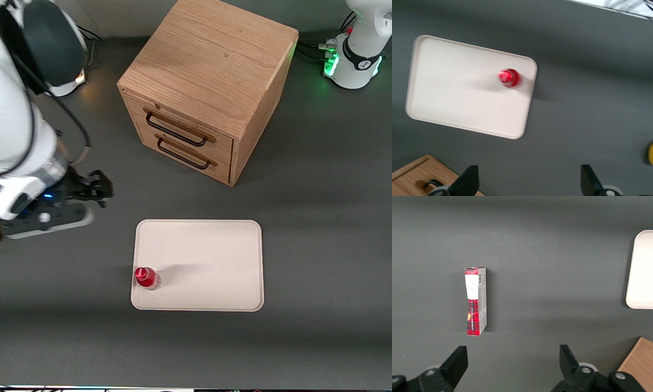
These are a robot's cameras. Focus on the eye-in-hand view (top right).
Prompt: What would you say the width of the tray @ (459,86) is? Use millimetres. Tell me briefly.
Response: In reality, the tray @ (459,86) is 270 mm wide.

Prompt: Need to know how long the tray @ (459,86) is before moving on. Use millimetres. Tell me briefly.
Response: The real-world length of the tray @ (459,86) comes to approximately 394 mm.

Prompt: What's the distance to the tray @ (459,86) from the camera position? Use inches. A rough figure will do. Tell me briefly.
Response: The tray @ (459,86) is at a depth of 22 in.

